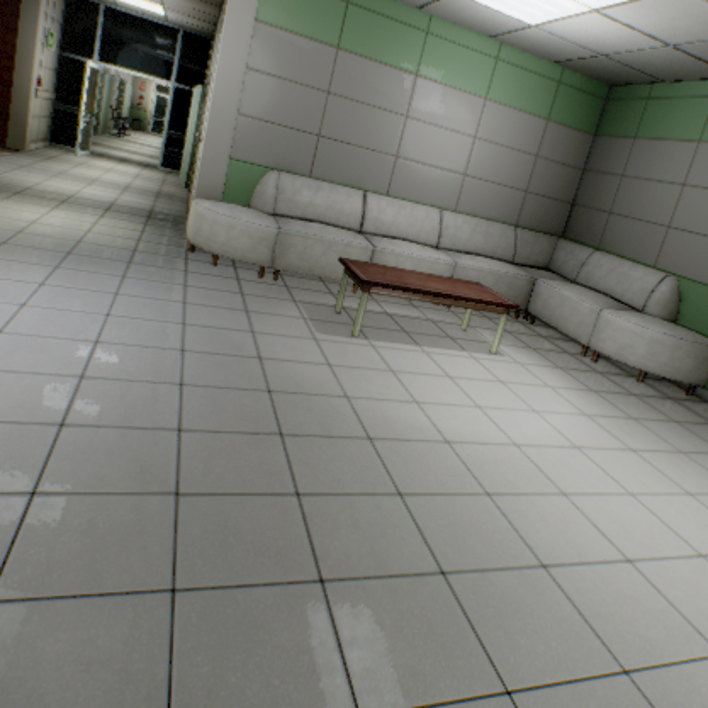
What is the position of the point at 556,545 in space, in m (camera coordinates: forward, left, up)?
(2.59, -0.95, -0.88)

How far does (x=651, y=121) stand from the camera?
6.18 metres

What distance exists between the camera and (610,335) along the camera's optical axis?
5.53 meters

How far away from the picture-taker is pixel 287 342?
4.27 m

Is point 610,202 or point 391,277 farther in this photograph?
point 610,202

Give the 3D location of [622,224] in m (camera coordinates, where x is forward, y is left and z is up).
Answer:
(6.55, -3.46, 1.67)

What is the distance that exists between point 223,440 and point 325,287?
11.5 ft

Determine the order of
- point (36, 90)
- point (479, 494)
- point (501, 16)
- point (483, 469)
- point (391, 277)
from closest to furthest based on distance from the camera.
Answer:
point (479, 494) → point (483, 469) → point (391, 277) → point (501, 16) → point (36, 90)

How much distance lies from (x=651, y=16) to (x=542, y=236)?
341 centimetres

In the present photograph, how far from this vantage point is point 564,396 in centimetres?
454

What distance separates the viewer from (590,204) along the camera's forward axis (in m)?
7.12

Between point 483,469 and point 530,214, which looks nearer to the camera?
point 483,469

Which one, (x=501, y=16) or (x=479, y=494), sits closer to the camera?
(x=479, y=494)

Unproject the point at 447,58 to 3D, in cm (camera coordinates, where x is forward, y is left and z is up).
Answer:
(616, -115, 362)

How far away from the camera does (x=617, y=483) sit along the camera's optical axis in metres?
3.30

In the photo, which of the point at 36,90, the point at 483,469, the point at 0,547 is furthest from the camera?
the point at 36,90

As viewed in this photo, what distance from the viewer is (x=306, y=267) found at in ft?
19.3

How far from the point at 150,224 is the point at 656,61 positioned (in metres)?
6.33

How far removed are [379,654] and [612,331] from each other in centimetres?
465

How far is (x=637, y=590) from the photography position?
2.42 meters

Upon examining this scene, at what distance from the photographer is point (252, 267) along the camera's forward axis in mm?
6211

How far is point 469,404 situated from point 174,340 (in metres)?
2.09

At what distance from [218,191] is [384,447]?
421 centimetres
